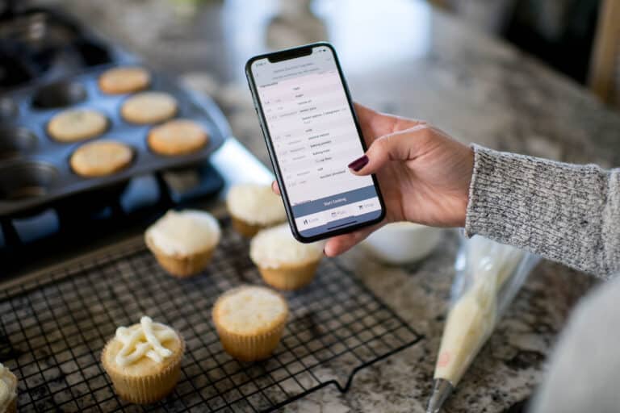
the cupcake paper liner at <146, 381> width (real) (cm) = 6
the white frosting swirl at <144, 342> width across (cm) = 5
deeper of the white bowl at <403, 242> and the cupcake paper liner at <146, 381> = white bowl
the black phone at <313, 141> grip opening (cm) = 7
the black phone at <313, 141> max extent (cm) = 16
